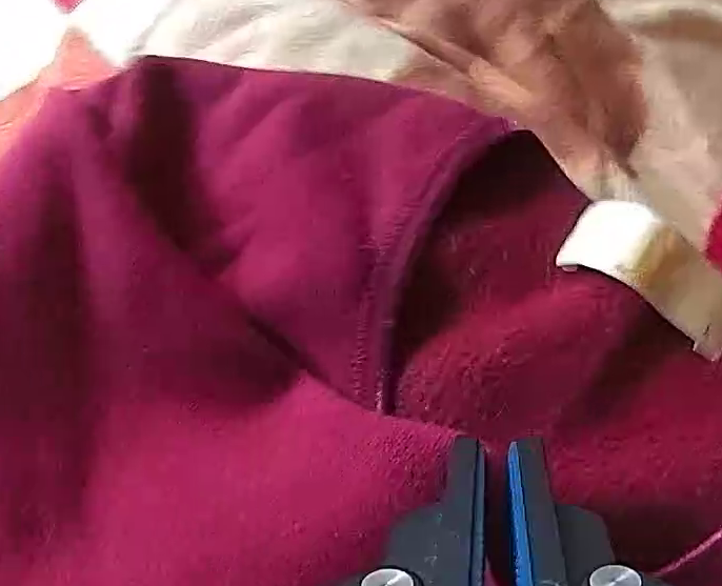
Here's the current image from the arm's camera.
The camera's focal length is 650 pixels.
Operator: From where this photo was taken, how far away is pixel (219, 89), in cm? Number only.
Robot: 18.1
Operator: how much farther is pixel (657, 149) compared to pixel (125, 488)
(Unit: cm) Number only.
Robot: 10.5
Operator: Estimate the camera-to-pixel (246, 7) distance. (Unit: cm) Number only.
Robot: 21.5
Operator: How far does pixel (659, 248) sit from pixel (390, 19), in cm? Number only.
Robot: 16.6
